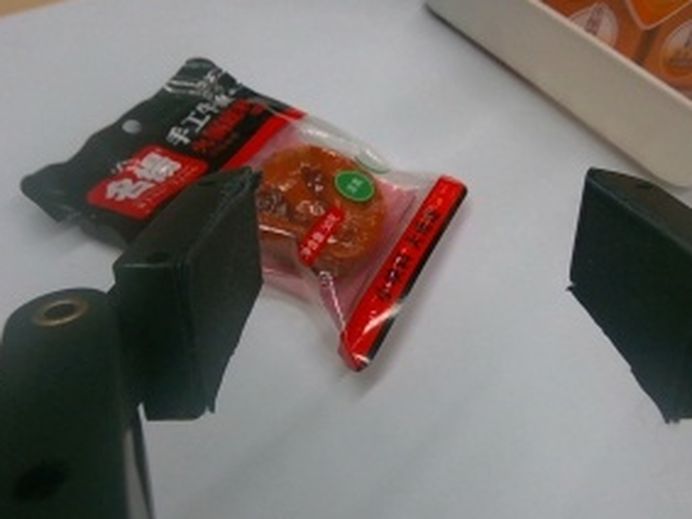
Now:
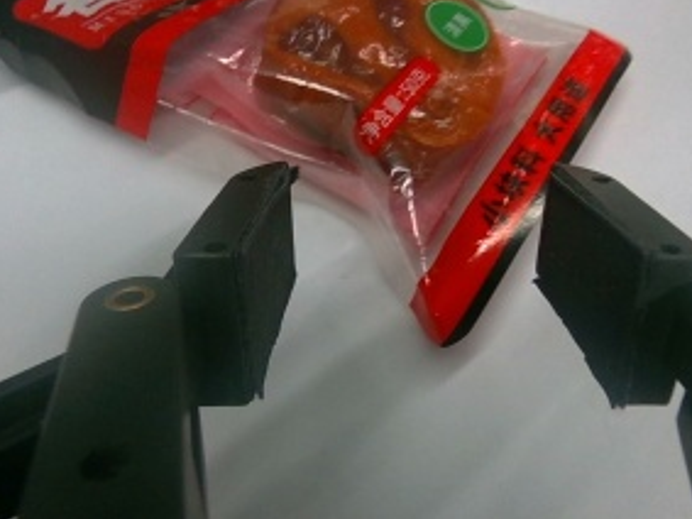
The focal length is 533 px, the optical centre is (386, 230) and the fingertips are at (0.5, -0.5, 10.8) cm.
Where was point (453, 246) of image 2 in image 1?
[359, 314]
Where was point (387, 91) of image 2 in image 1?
[314, 229]
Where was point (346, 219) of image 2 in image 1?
[296, 305]
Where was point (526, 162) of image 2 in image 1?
[402, 262]
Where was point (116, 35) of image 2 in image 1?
[154, 209]
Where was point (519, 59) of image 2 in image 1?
[397, 199]
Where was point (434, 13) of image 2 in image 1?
[340, 180]
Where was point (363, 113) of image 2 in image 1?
[301, 243]
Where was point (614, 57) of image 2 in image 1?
[456, 191]
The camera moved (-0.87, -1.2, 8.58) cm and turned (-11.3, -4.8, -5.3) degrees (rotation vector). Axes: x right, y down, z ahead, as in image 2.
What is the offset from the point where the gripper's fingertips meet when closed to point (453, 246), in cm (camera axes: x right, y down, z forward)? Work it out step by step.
Match in image 1: (359, 314)
Lens distortion: small
Corrected for the turn = (359, 314) rotated by (11.3, 4.8, 5.3) degrees = (401, 207)
Shift in x = 401 − 453 = -52 px
Pixels from centre = 401 − 386 = 15 px
Depth = (focal length × move right − pixels from centre × move ahead) / shift = (533 × (-0.87) − 15 × 8.58) / (-52) = (-463.71 − 128.7) / (-52) = -592.41 / (-52) = 11.4 cm
Right of the camera = (x − centre x) × depth / focal length = (453 − 386) × 11.4 / 533 = 1.4 cm
Down from the camera = (y − centre y) × depth / focal length = (246 − 230) × 11.4 / 533 = 0.3 cm
Offset = (right, down, depth) − fingertips = (1.4, 0.3, 11.4) − (0.5, -0.5, 10.8) = (0.9, 0.8, 0.6) cm
Between the fingers? yes
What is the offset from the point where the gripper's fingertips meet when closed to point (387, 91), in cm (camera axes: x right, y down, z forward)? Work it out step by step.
Match in image 1: (314, 229)
Lens distortion: small
Corrected for the turn = (314, 229) rotated by (11.3, 4.8, 5.3) degrees = (363, 118)
Shift in y = 118 − 91 = 27 px
Pixels from centre = 118 − 230 = -112 px
Depth = (focal length × move down − pixels from centre × move ahead) / shift = (533 × (-1.2) − (-112) × 8.58) / 27 = (-639.6 − (-960.96)) / 27 = 321.36 / 27 = 11.9 cm
Right of the camera = (x − centre x) × depth / focal length = (387 − 386) × 11.9 / 533 = 0.0 cm
Down from the camera = (y − centre y) × depth / focal length = (91 − 230) × 11.9 / 533 = -3.1 cm
Offset = (right, down, depth) − fingertips = (0.0, -3.1, 11.9) − (0.5, -0.5, 10.8) = (-0.5, -2.6, 1.1) cm
Between the fingers? no
